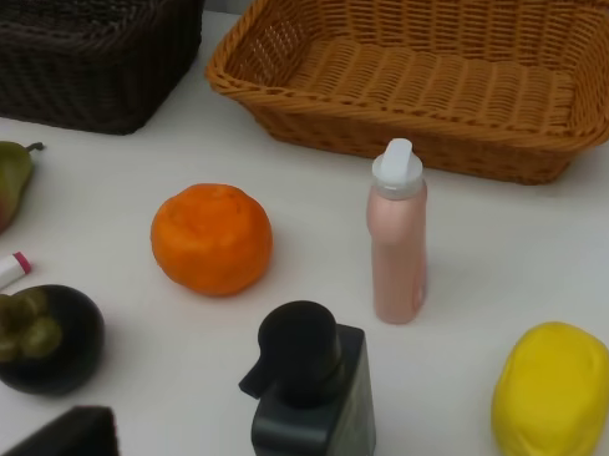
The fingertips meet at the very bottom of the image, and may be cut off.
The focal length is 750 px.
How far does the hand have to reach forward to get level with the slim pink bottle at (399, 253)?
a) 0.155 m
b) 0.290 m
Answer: b)
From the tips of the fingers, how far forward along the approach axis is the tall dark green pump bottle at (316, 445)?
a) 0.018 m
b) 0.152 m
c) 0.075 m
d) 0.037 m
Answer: b)
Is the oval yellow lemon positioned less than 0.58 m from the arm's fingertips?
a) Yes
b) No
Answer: a)
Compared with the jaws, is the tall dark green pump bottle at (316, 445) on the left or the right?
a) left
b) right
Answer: a)
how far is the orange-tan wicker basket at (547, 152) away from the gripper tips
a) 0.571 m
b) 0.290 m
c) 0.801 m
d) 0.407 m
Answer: d)
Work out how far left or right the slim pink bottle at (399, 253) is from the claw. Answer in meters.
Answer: left by 0.002 m
